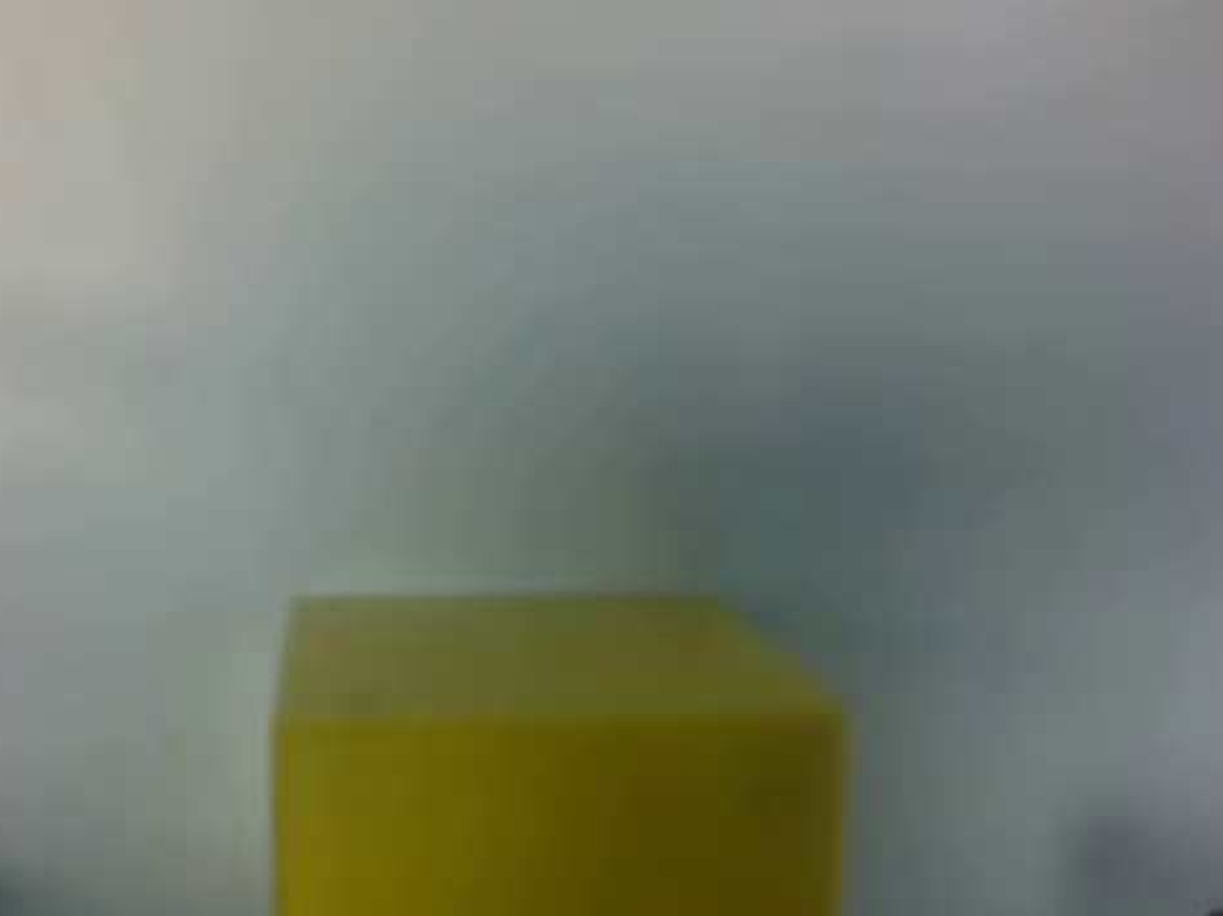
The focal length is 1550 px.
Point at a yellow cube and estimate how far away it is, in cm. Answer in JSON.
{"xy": [561, 809], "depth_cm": 11.3}
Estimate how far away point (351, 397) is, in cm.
14.8
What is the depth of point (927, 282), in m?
0.154
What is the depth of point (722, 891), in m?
0.116
